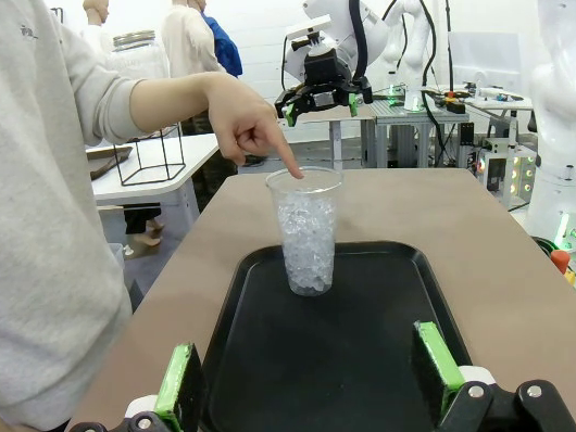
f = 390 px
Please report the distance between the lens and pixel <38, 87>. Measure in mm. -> Around 387 millimetres.
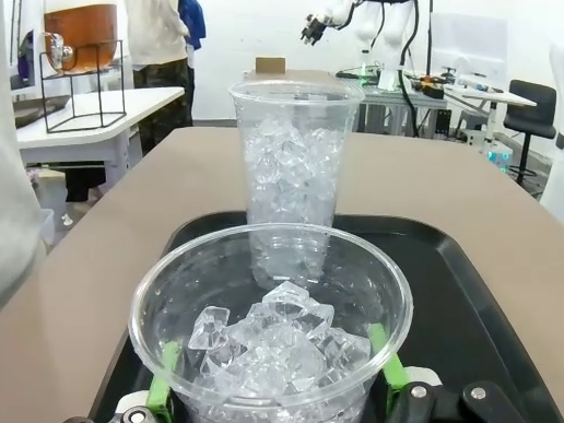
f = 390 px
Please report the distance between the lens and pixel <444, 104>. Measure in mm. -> Around 2219 millimetres.
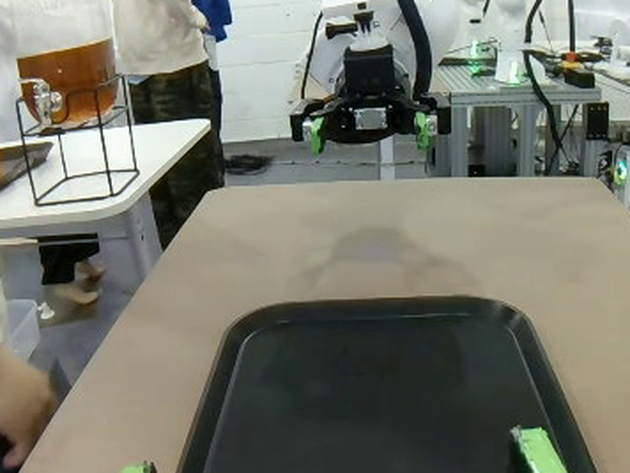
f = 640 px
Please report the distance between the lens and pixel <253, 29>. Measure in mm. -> Around 4061 millimetres.
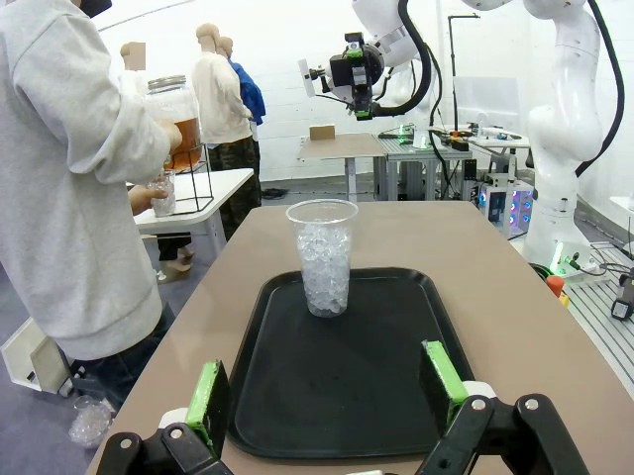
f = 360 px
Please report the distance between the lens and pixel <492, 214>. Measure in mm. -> Around 2664 millimetres.
